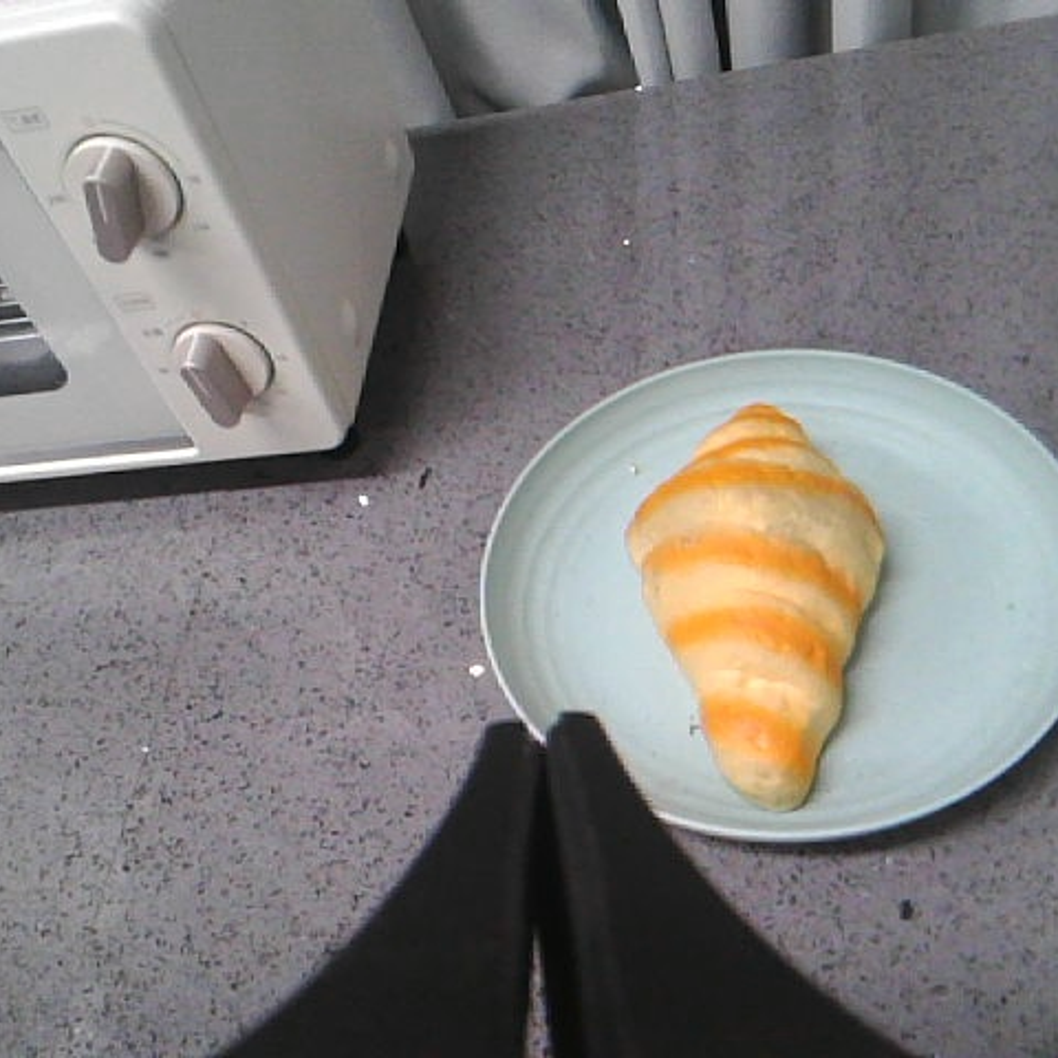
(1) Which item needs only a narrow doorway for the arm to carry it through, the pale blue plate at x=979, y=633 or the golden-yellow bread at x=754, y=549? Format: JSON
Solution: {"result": "the golden-yellow bread"}
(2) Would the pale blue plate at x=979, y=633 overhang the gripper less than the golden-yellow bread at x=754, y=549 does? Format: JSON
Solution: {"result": "no"}
